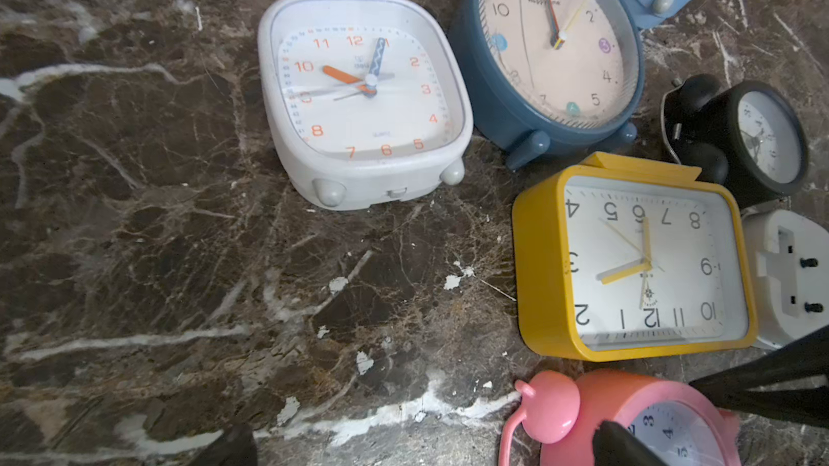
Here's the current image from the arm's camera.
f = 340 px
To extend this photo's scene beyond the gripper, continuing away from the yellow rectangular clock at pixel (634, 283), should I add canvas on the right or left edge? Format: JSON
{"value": "left"}
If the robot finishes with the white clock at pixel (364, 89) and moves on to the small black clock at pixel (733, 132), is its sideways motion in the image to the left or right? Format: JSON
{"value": "right"}
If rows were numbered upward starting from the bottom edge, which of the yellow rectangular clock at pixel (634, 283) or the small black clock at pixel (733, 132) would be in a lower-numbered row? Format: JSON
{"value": "the yellow rectangular clock"}
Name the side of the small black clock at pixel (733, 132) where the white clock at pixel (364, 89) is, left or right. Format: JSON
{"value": "left"}
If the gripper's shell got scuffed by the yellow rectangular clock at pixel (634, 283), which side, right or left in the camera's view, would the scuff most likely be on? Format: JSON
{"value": "right"}
